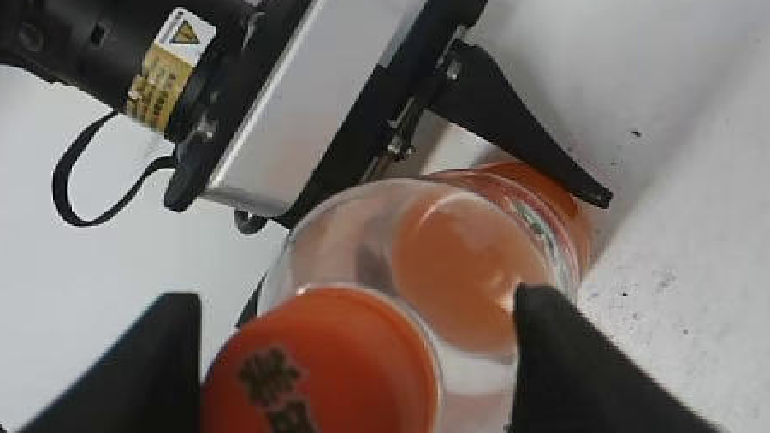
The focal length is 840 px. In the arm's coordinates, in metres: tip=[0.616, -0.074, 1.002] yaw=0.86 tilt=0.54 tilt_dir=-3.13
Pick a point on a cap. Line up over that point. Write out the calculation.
Cap: at (317, 406)
Going straight down, the gripper lands at: (360, 357)
Offset right in the picture ≈ 0.001 m
Offset up in the picture ≈ -0.002 m
Picture right, in the arm's axes = (cos(yaw), sin(yaw)) = (cos(0.86), sin(0.86)) = (0.652, 0.758)
Picture up, in the arm's axes = (-sin(yaw), cos(yaw)) = (-0.758, 0.652)
Move = offset right × picture right + offset up × picture up = 0.001 × (0.652, 0.758) + (-0.002) × (-0.758, 0.652) = (0.002, -0.001) m
Target = tip + move = (0.616, -0.074) + (0.002, -0.001) = (0.618, -0.075) m
Distance to move = √(0.002² + (-0.001)²) = 0.002 m
Already lined up (within 0.02 m)? 0.002 < 0.02, so yes
